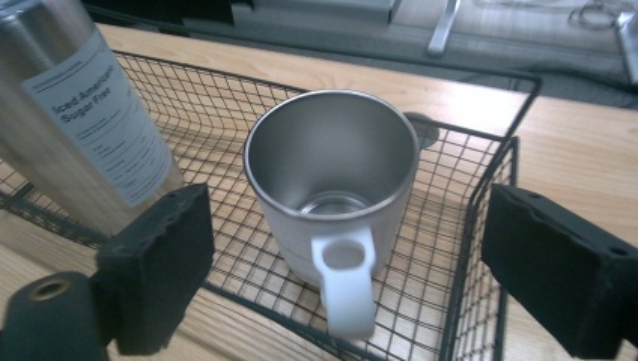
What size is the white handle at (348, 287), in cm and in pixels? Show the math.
Physical size ≈ 4.3 cm
Endpoints: (339, 233), (358, 337)
Size in the image = √((358 − 339)² + (337 − 233)²) = 106 px
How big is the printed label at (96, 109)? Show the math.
Physical size ≈ 10.2 cm
Endpoints: (62, 61), (154, 190)
Size in the image = √((154 − 62)² + (190 − 61)²) = 158 px
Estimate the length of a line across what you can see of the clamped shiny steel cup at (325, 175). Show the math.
Physical size ≈ 11.1 cm
Endpoints: (299, 276), (348, 91)
Size in the image = √((348 − 299)² + (276 − 91)²) = 191 px
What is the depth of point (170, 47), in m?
0.429
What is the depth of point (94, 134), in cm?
19.0
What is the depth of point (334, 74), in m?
0.369
